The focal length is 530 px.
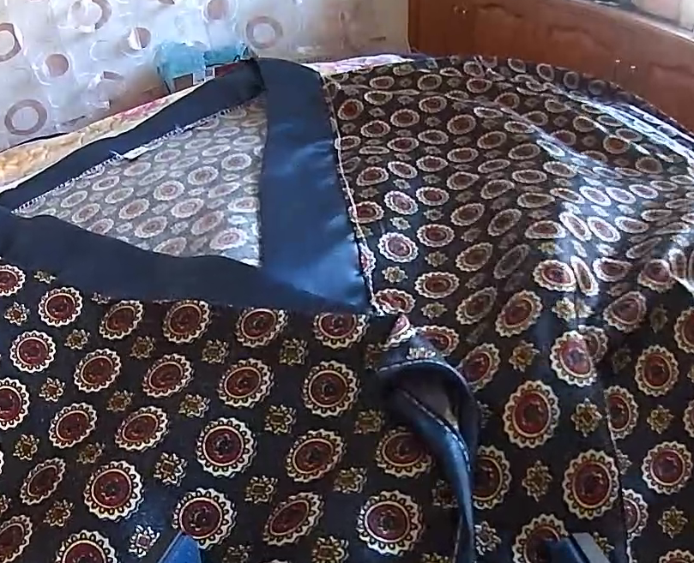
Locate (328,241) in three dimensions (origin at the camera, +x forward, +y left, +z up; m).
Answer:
(0.198, 0.007, 0.015)

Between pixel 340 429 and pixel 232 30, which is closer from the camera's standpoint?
pixel 340 429

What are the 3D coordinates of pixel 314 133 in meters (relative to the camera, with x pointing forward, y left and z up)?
(0.279, 0.018, 0.081)

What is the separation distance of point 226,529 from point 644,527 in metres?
0.105

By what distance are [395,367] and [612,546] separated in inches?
2.81

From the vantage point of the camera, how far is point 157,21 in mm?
1671

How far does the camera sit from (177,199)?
239mm

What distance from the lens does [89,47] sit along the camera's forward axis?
159.8 cm

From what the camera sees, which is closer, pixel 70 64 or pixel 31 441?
pixel 31 441

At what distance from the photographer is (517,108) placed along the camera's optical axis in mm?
298

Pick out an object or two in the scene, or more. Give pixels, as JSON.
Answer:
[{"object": "navy garment", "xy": [561, 312]}]

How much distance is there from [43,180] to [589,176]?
0.298 metres

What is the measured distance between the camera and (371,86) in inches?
12.48

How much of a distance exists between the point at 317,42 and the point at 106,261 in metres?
1.966

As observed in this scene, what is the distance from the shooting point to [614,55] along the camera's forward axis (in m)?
1.271

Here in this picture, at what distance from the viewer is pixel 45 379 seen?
0.153 m

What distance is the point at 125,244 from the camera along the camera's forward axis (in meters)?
0.209

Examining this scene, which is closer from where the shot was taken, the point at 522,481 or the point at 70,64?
the point at 522,481
